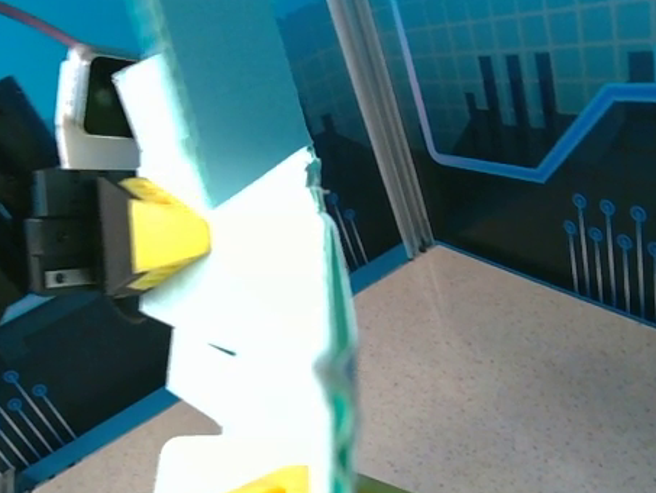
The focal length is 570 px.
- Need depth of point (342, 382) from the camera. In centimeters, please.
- Point (342, 382) sits about 6.2 centimeters away.
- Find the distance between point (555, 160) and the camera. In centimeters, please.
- The depth is 67.1 centimeters.
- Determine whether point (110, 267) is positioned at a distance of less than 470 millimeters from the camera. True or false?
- True.
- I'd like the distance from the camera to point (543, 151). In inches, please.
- Maybe 26.8 inches.
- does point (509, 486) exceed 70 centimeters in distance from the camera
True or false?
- False.
